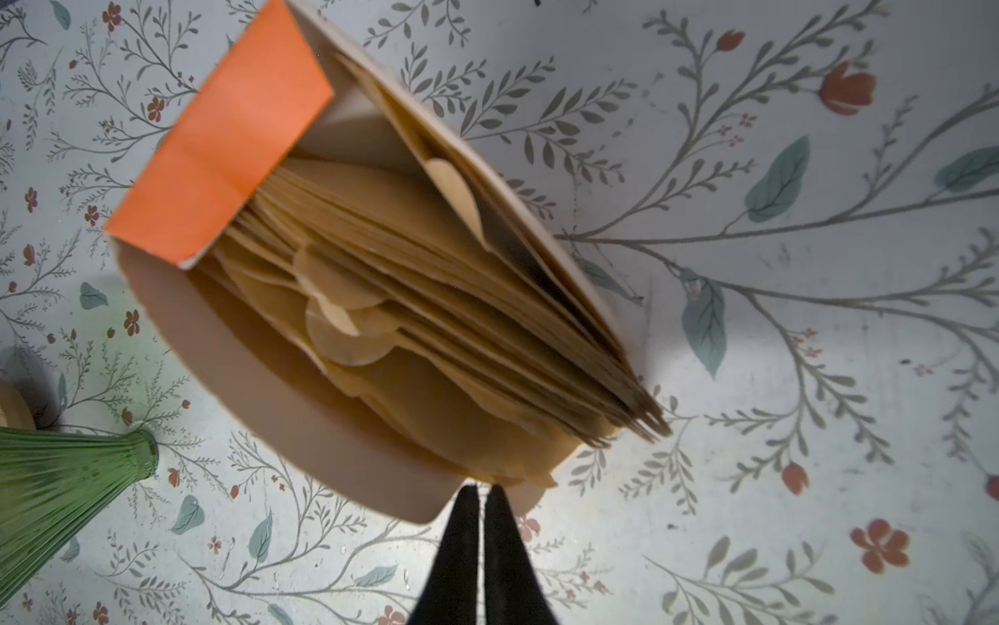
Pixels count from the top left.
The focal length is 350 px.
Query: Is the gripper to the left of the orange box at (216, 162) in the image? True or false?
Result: False.
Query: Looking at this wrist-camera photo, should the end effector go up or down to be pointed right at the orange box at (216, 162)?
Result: Up.
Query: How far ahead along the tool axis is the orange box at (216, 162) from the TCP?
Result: 0.007 metres.
